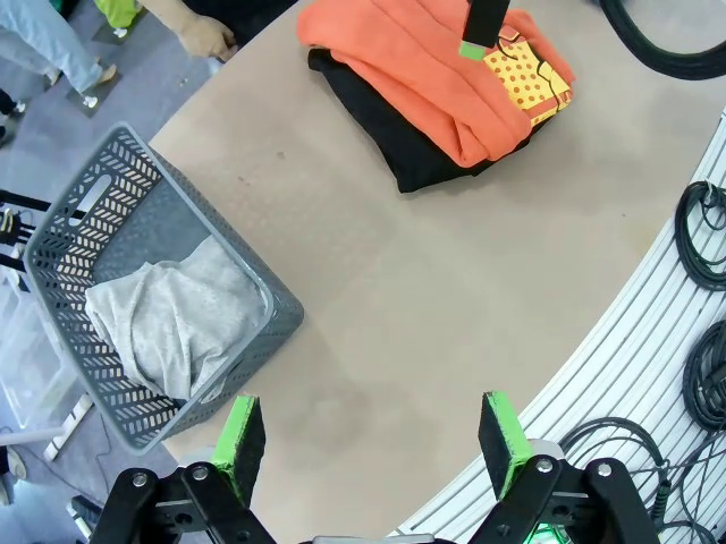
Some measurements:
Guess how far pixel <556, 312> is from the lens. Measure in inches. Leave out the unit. 16.2
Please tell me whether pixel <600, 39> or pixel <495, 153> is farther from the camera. pixel <600, 39>
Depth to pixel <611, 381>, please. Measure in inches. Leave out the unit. 20.4
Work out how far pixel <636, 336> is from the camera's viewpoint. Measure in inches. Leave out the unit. 20.5
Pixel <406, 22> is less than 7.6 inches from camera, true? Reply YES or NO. NO
